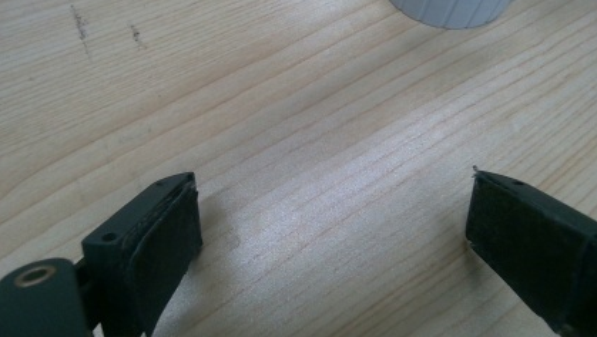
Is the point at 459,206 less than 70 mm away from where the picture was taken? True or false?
false
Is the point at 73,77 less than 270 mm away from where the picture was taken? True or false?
true
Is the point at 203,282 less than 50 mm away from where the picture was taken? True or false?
false
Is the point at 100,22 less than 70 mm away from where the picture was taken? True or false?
false
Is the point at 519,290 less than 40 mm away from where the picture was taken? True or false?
false
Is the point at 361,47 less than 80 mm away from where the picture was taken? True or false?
false
